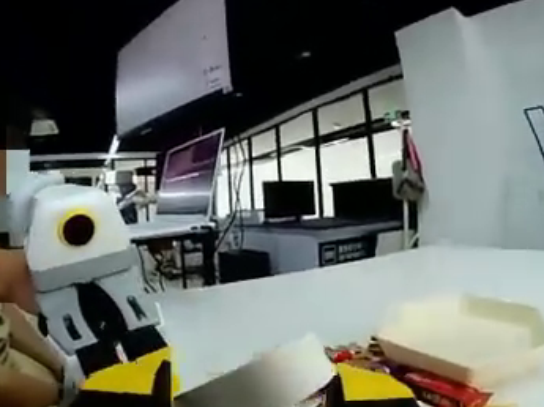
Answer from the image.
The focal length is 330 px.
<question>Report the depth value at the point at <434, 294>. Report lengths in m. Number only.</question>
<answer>0.538</answer>
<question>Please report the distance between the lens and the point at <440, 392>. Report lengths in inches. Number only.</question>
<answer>8.4</answer>
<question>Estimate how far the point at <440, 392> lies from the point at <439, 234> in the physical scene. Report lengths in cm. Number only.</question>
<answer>260.1</answer>
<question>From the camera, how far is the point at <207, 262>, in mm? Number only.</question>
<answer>958</answer>
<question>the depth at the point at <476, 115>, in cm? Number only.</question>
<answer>225.9</answer>
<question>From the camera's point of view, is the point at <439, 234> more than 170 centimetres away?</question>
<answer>yes</answer>
